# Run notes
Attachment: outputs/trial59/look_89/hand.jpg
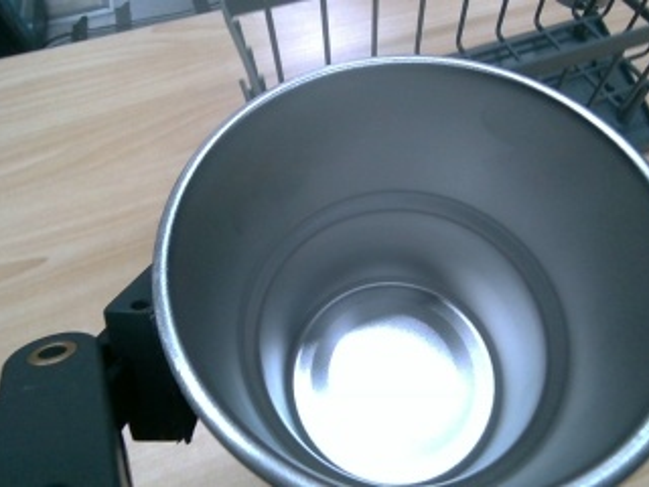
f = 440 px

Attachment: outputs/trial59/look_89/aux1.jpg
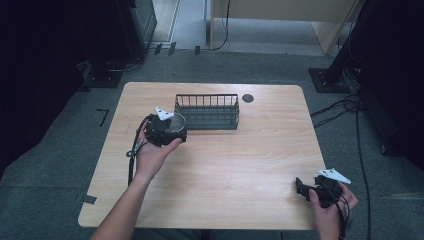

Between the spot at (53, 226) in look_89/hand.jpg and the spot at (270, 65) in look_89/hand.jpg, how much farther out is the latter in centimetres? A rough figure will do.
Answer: 6 centimeters, approximately.
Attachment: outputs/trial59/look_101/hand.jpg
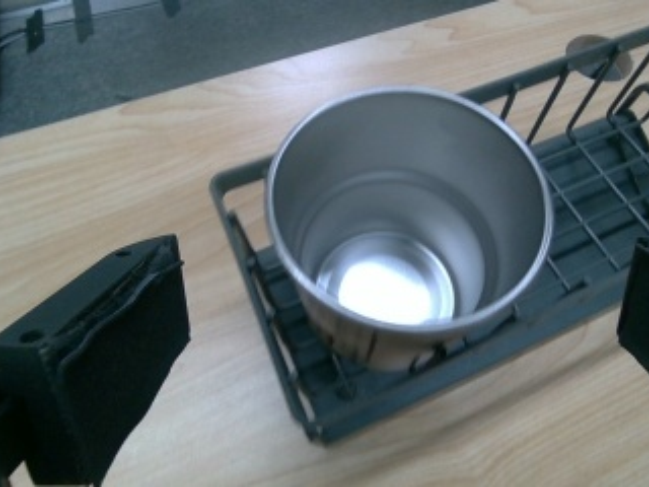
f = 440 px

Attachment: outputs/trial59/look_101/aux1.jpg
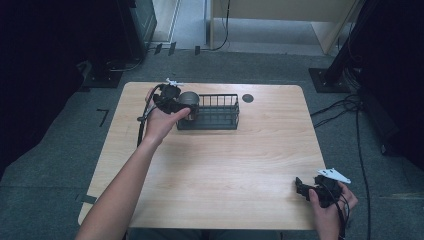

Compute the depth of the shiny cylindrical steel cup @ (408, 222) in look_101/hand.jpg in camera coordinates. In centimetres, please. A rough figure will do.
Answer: Roughly 17 centimeters from the viewpoint.
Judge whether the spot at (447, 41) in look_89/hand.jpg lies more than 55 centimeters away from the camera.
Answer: no
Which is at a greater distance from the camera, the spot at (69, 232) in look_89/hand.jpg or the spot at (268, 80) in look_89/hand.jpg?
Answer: Probably the spot at (268, 80) in look_89/hand.jpg.
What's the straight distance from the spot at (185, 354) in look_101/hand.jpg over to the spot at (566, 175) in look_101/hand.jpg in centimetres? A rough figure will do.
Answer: Looks like 23 centimeters.
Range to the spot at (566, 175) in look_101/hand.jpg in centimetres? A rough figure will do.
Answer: Somewhere near 23 centimeters.
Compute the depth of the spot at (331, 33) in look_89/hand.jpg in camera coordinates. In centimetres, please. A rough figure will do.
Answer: About 34 centimeters.
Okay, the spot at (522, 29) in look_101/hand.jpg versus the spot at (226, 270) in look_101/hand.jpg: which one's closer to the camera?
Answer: The spot at (226, 270) in look_101/hand.jpg is closer to the camera.
